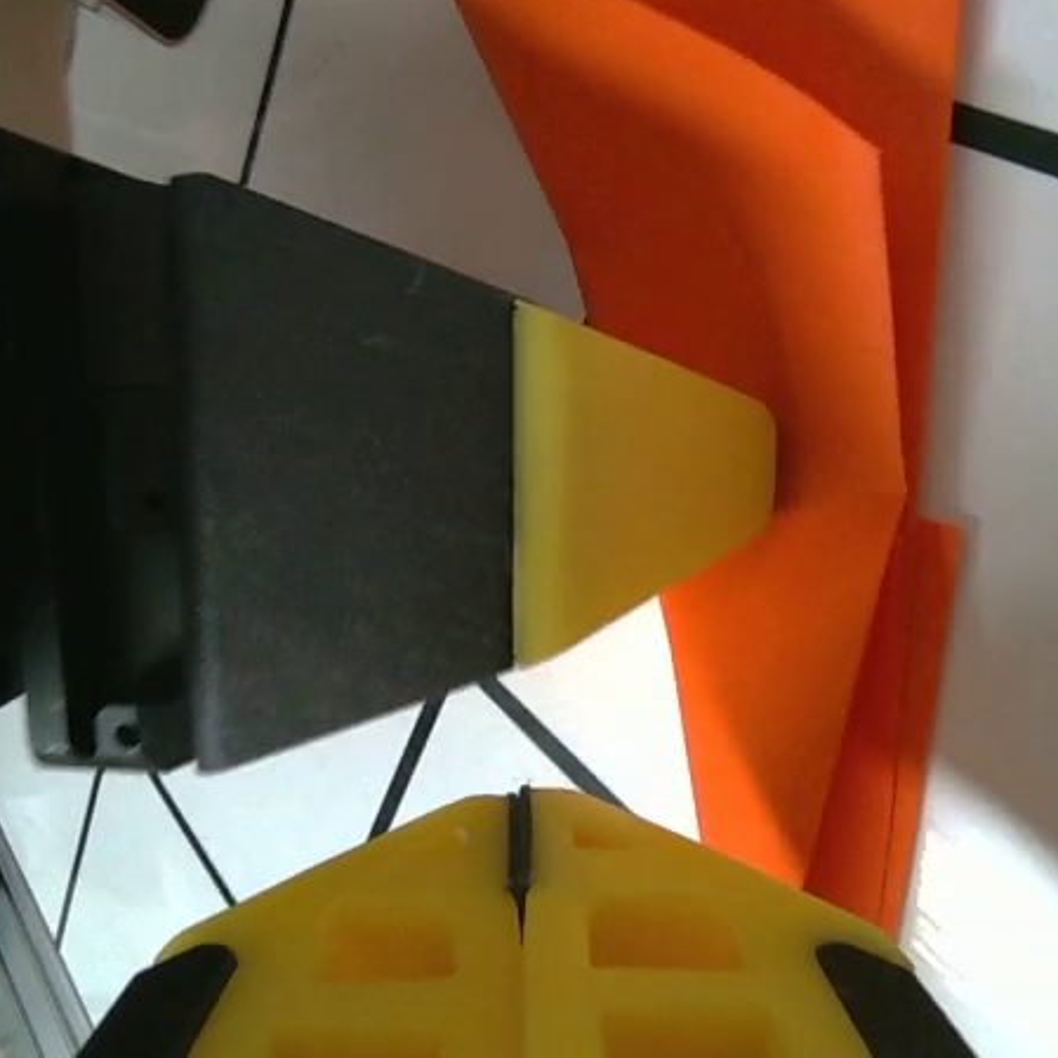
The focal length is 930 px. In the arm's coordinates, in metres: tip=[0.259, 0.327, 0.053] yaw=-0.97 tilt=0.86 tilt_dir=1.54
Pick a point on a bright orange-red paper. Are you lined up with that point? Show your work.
Bright orange-red paper: pixel (729, 93)
Spot straight below the gripper: (731, 758)
Gap right in the image ≈ 0.004 m
Gap up in the image ≈ 0.086 m
Image right, in the arm's axes = (cos(yaw), sin(yaw)) = (cos(-0.97), sin(-0.97)) = (0.565, -0.825)
Image up, in the arm's axes = (-sin(yaw), cos(yaw)) = (0.825, 0.565)
Move = gap right × image right + gap up × image up = 0.004 × (0.565, -0.825) + 0.086 × (0.825, 0.565) = (0.073, 0.045) m
New position = tip + move = (0.259, 0.327) + (0.073, 0.045) = (0.332, 0.372) m
Length of the move = √(0.073² + 0.045²) = 0.086 m
Lined up (within 0.02 m)? 0.086 ≥ 0.02, so no
